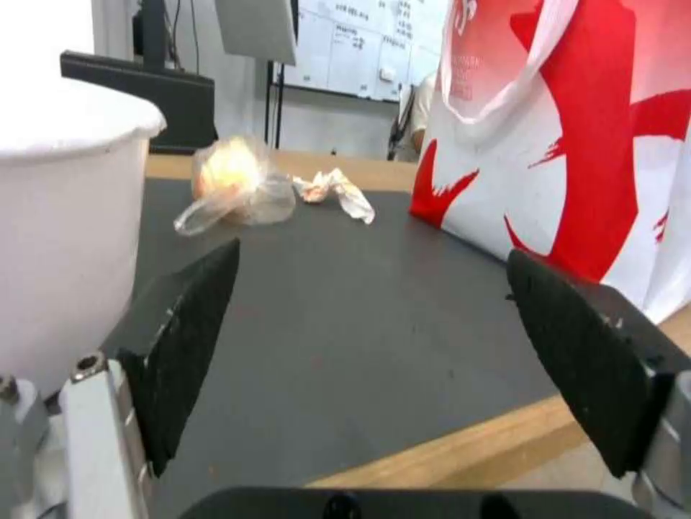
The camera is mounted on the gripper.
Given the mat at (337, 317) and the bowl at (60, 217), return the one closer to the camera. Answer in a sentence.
Between the mat at (337, 317) and the bowl at (60, 217), the one closer to the camera is the bowl.
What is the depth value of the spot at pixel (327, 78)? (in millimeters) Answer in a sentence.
In this image, the depth of the spot at pixel (327, 78) is roughly 2891 mm.
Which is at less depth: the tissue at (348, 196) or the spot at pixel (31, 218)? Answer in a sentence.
For the tissue at (348, 196) versus the spot at pixel (31, 218), closer to the camera is the spot at pixel (31, 218).
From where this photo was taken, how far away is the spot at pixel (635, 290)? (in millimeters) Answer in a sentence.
The depth of the spot at pixel (635, 290) is 303 mm.
